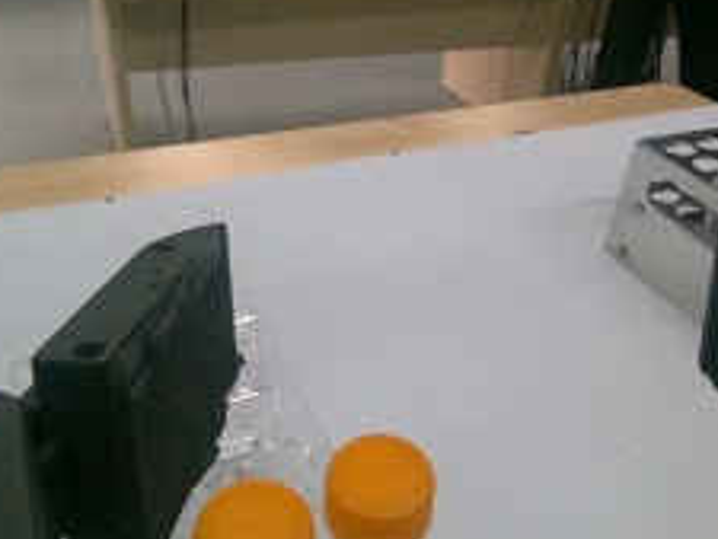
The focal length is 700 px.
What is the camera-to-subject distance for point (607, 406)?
314mm

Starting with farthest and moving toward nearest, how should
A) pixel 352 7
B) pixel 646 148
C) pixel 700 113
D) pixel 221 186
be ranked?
pixel 352 7 → pixel 700 113 → pixel 221 186 → pixel 646 148

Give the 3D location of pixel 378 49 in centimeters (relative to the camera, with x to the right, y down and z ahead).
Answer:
(4.9, -54.5, 170.5)

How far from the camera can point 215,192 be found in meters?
0.451

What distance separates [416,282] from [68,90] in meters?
2.247

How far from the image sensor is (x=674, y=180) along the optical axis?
361 mm

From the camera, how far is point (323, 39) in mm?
1647

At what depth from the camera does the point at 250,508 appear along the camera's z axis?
0.124 meters

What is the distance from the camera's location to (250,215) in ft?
1.418

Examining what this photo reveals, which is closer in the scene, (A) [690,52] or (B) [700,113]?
(B) [700,113]

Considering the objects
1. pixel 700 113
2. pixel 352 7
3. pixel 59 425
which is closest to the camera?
pixel 59 425

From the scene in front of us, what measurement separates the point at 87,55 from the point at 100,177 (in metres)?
2.350

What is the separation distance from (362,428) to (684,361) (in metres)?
0.169

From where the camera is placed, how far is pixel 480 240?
1.384 feet

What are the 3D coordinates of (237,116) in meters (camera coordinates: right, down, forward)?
(-0.374, -0.478, 2.177)

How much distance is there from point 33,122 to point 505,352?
208.5 centimetres

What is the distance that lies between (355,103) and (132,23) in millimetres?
953

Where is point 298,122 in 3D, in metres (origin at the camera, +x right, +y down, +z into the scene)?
(-0.185, -0.457, 2.162)

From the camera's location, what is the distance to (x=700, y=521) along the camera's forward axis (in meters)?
0.266

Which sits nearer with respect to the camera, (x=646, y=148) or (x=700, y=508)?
(x=700, y=508)

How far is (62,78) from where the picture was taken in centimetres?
239.9

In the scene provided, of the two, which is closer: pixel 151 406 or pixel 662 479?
pixel 151 406

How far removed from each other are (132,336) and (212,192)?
389mm
